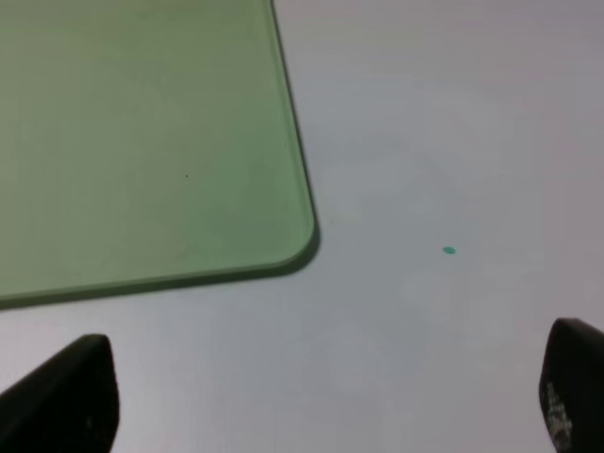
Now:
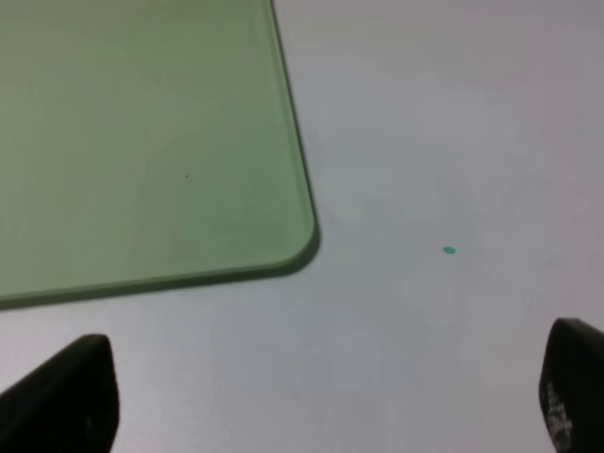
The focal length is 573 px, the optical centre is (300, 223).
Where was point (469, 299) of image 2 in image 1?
[468, 299]
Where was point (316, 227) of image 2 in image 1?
[316, 228]
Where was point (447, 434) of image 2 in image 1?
[446, 434]
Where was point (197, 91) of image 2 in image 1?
[196, 90]
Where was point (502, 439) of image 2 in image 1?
[500, 439]
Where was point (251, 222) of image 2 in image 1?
[250, 222]
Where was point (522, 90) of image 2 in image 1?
[520, 90]
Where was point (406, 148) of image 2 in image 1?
[405, 148]
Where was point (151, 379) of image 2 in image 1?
[151, 379]
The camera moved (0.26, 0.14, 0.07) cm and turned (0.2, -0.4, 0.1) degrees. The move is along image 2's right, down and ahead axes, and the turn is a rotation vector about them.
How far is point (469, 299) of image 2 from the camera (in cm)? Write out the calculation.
Same point in image 1: (468, 299)
Lens distortion: small
Corrected for the turn = (468, 299) rotated by (-0.2, 0.4, -0.1) degrees = (473, 301)
Parallax in x = 473 - 469 = 4 px, too small to triangulate
Estimated depth ≈ 38.3 cm
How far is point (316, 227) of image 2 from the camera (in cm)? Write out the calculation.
Same point in image 1: (316, 228)
Lens distortion: small
Corrected for the turn = (316, 228) rotated by (-0.2, 0.4, -0.1) degrees = (320, 230)
Parallax in x = 320 - 316 = 4 px, too small to triangulate
Estimated depth ≈ 40.5 cm
